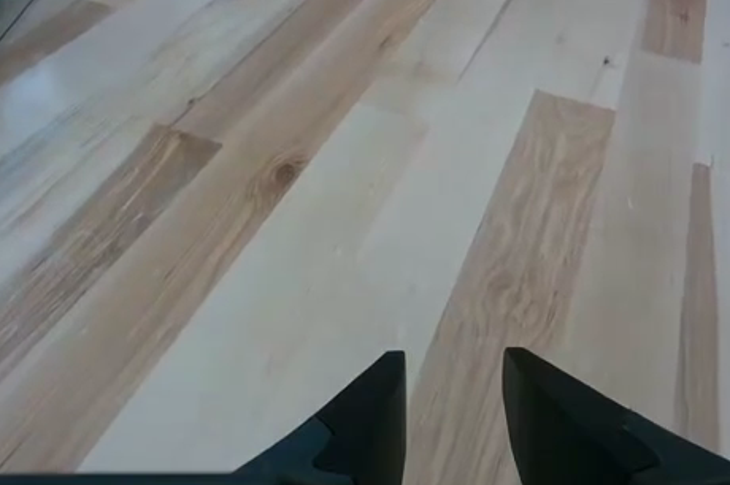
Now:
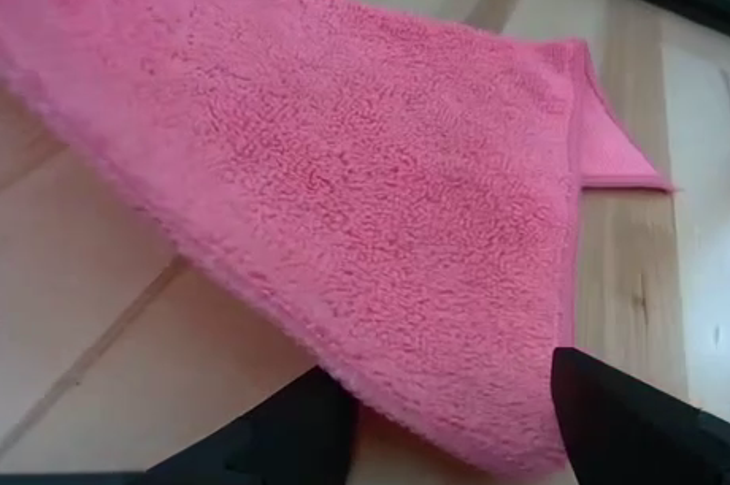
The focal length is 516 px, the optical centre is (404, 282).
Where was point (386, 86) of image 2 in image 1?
out of view
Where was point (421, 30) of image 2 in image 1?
out of view
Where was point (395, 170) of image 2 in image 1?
out of view
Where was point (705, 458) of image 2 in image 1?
on the gripper
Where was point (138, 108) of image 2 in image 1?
out of view
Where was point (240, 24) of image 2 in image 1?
out of view
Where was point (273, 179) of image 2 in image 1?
out of view
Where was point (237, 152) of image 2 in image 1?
out of view
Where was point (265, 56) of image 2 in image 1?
out of view
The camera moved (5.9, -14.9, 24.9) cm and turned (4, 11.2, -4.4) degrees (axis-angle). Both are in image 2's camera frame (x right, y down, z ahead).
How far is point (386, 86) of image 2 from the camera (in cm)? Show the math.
Same point in image 1: out of view, so can't triangulate
Estimated depth ≈ 16.0 cm
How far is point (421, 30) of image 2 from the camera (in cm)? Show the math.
Same point in image 1: out of view, so can't triangulate
Estimated depth ≈ 18.9 cm
